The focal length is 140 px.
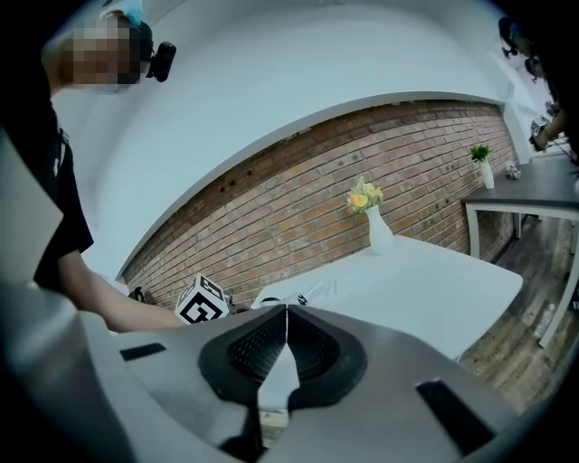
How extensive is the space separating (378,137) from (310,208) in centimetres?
52.1

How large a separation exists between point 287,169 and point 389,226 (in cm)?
59.1

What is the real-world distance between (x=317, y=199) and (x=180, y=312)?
64.0 cm

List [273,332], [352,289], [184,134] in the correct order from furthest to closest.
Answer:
[184,134]
[352,289]
[273,332]

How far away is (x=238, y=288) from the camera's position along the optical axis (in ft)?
2.61

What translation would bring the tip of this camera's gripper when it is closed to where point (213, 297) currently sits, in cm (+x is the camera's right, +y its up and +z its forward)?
(-11.2, -4.6, 8.1)

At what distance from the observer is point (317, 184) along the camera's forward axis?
2.076 ft

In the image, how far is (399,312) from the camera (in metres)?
0.23

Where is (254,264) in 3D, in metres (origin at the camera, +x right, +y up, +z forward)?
(-0.198, -0.172, 0.749)

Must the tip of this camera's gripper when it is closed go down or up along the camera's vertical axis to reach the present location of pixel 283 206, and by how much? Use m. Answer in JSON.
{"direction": "up", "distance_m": 0.191}

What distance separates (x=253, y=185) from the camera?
68.4 cm

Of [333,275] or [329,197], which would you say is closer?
[333,275]

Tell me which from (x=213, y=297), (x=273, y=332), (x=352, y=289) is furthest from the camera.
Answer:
(x=352, y=289)

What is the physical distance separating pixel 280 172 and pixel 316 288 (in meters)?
0.57

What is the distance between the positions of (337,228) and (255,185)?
0.47 metres

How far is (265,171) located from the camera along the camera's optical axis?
0.66 m

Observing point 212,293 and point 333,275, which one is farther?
point 333,275

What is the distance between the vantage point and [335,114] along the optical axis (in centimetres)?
50.2

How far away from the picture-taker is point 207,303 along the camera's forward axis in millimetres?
175

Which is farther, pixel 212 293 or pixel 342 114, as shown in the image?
pixel 342 114

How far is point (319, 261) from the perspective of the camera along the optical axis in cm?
68.7

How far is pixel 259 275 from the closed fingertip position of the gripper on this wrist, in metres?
0.69

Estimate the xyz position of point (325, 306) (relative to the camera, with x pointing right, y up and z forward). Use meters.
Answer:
(0.112, -0.227, 0.395)

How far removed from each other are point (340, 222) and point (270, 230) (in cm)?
35.8

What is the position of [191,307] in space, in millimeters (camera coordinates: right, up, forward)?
(-150, -113, 167)

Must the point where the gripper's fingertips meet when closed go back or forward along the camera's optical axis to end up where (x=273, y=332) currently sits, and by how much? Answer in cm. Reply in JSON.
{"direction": "back", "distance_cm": 2.7}

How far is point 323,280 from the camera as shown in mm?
552
